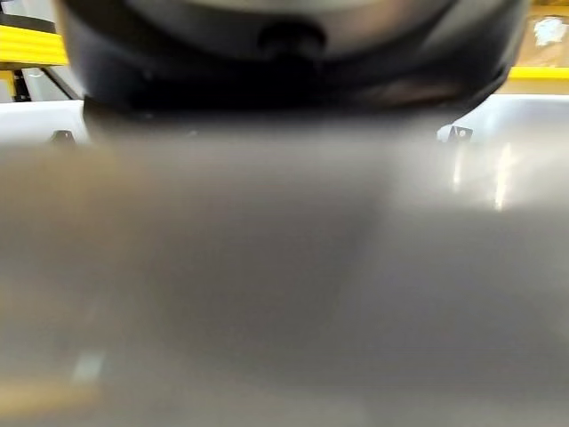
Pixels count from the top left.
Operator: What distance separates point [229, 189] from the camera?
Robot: About 2.5 inches.
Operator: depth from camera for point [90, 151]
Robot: About 2.8 inches.
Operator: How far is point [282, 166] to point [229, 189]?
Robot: About 0.5 inches.
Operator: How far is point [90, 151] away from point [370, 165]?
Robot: About 2.9 inches.
